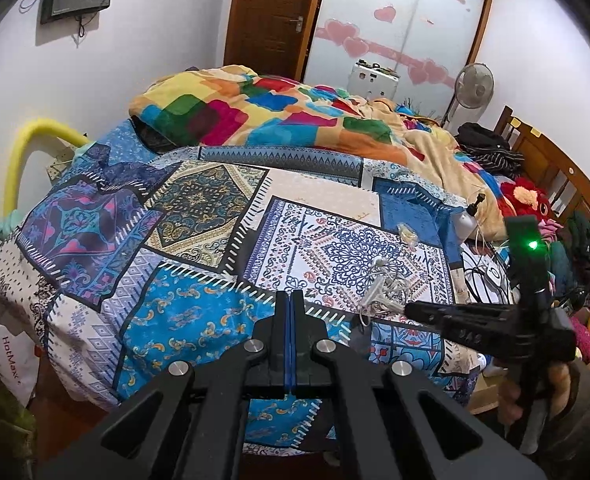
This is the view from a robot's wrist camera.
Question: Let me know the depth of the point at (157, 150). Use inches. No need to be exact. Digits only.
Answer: 23

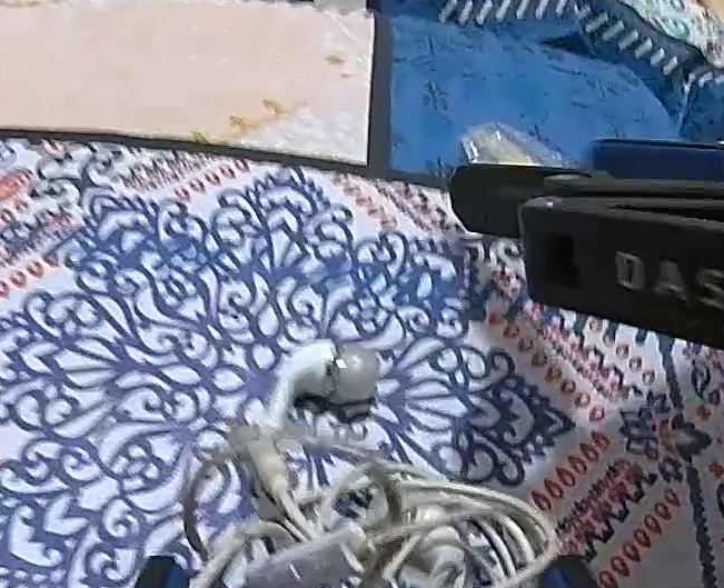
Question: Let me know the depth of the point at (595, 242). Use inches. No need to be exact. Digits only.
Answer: 4

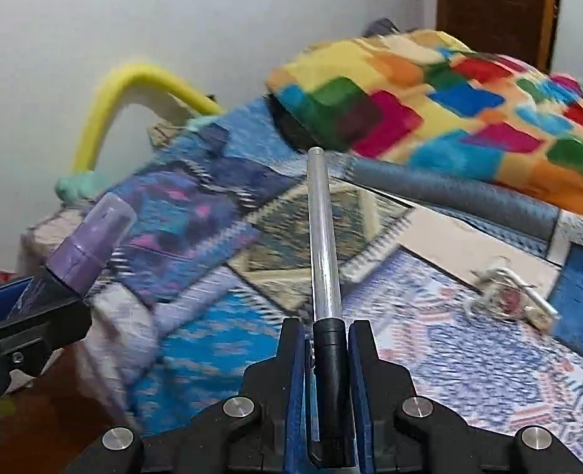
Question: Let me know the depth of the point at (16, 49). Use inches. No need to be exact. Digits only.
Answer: 31

